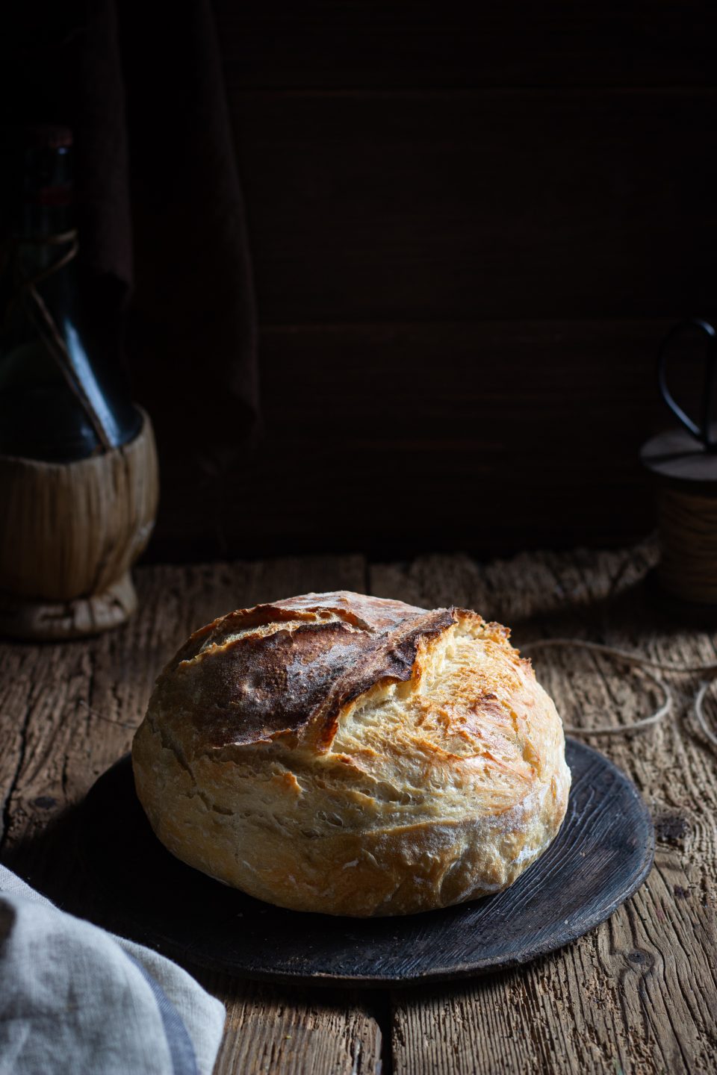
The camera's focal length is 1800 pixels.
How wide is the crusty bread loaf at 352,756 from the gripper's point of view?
Approx. 21.4 centimeters.
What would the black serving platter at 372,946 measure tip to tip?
Approx. 25.6 centimeters.
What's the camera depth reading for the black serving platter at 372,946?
Approx. 85.3 centimeters.
